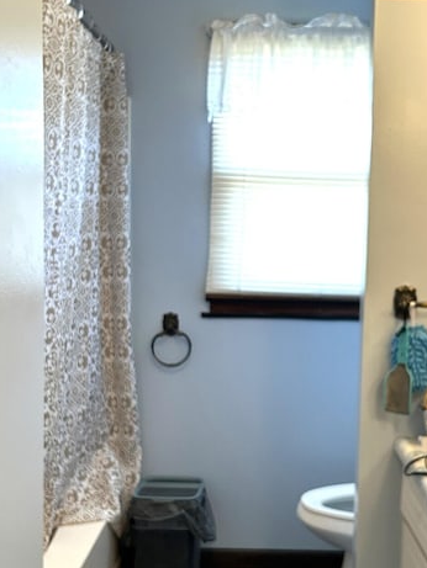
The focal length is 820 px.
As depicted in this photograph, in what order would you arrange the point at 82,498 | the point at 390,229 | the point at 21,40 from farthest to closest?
the point at 82,498, the point at 390,229, the point at 21,40

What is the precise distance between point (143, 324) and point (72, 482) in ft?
2.36

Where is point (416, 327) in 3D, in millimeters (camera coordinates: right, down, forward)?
(538, 114, 2130)

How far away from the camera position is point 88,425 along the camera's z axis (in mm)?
2895

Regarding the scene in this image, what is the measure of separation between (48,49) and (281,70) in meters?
1.12

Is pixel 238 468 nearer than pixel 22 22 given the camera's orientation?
No

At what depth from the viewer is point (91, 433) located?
2.96 meters

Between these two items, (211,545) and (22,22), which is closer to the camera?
(22,22)

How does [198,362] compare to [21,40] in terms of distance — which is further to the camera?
[198,362]

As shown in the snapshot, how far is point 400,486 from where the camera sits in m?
2.19

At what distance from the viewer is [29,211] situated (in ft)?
4.51

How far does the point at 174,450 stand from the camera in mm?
3252

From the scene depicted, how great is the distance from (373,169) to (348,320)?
1152mm

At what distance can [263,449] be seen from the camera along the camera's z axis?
3.24 m

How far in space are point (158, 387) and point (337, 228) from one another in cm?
94

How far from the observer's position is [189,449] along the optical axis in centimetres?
325

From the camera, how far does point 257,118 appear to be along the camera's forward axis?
3.14 metres

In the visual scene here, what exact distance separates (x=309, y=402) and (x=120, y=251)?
37.3 inches

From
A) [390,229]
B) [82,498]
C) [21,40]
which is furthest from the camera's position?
[82,498]

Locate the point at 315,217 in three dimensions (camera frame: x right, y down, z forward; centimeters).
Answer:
(39, -26, 315)

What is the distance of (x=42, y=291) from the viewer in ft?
4.87

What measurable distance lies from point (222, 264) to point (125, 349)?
1.64ft

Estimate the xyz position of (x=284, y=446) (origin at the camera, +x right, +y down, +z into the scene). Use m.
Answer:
(0.28, 0.65, 3.24)
